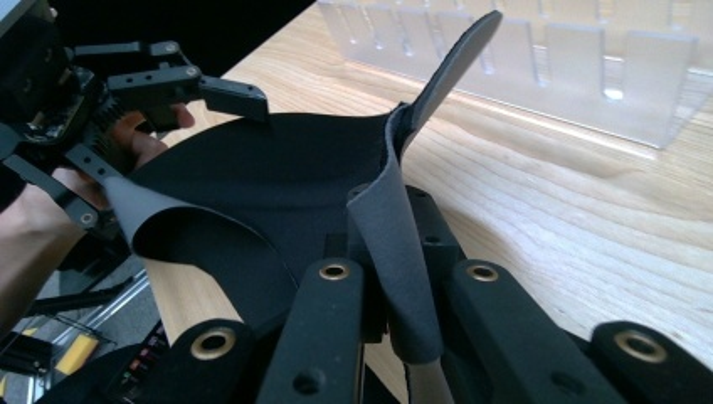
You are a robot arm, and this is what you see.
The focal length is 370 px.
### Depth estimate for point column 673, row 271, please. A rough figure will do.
Looks like 16cm.

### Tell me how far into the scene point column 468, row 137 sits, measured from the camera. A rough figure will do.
Point column 468, row 137 sits about 26cm away.

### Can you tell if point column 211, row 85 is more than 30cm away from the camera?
no

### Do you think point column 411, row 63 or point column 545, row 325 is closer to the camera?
The nearer one is point column 545, row 325.

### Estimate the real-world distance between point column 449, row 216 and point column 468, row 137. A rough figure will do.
Just about 7cm.

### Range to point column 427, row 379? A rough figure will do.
Around 8cm.

